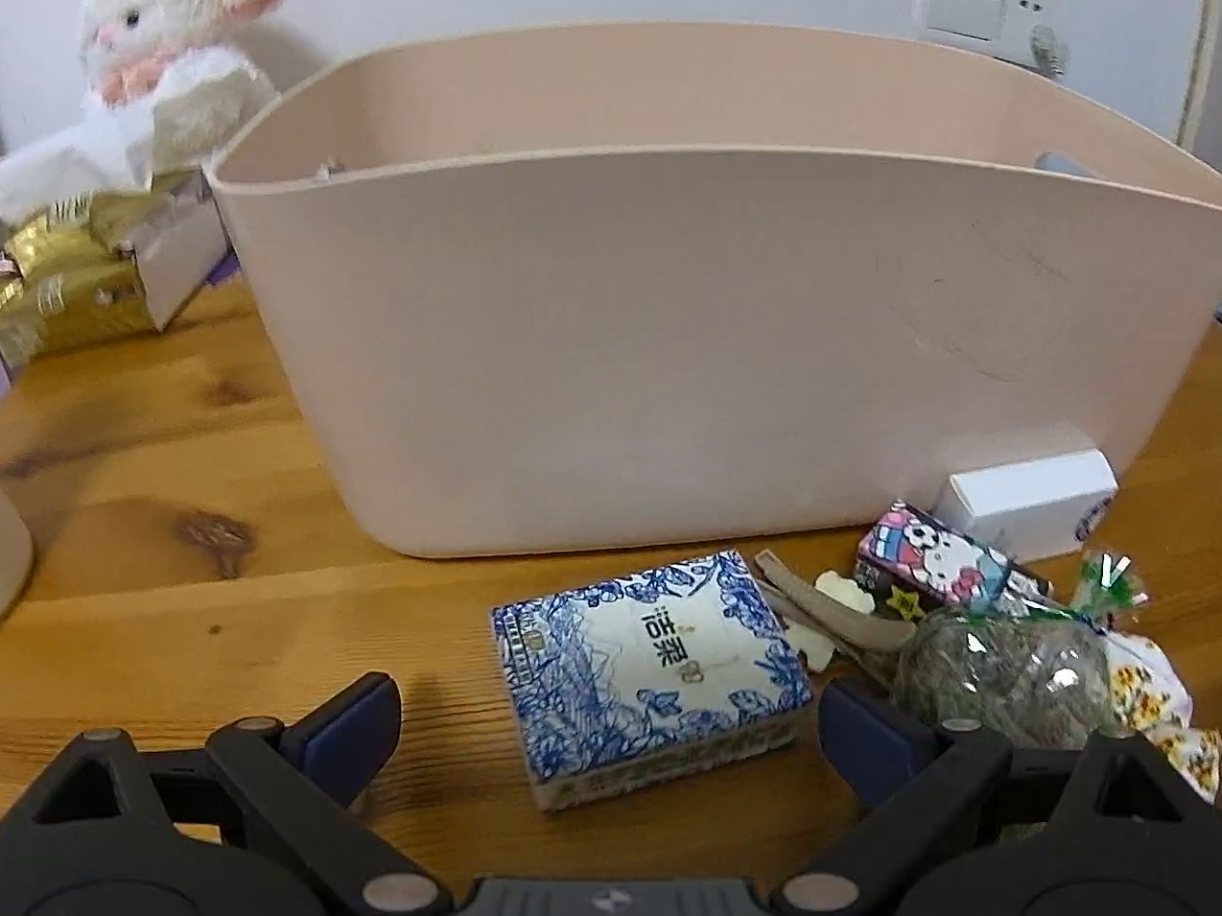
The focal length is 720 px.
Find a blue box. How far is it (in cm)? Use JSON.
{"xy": [650, 674], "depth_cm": 15.0}
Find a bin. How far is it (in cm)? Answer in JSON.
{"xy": [708, 319], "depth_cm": 13.7}
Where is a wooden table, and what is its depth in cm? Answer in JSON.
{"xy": [132, 502], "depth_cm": 22.6}
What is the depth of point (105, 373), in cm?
29.3
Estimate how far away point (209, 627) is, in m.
0.187
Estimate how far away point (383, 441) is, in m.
0.158
